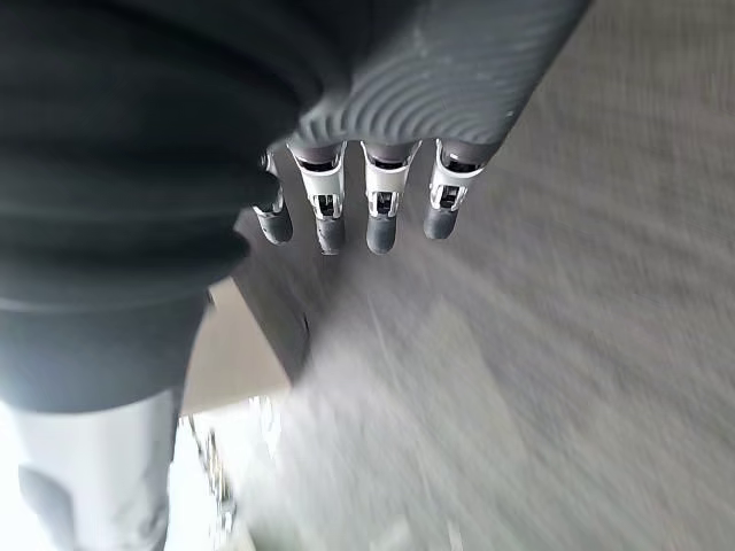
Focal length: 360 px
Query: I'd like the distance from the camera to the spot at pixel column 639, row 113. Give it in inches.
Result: ~20.9 in.
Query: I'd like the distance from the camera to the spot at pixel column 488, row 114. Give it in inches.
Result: ~3.5 in.
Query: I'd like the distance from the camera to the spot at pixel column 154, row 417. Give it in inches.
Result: ~2.4 in.
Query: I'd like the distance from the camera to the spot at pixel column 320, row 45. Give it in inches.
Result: ~2.0 in.
